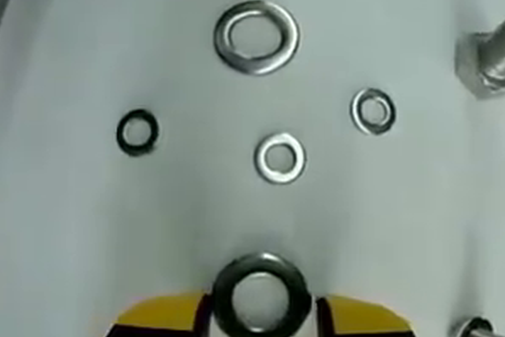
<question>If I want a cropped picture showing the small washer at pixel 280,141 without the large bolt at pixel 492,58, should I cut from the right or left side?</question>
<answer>right</answer>
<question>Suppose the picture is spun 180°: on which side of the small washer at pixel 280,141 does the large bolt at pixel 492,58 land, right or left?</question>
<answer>left</answer>
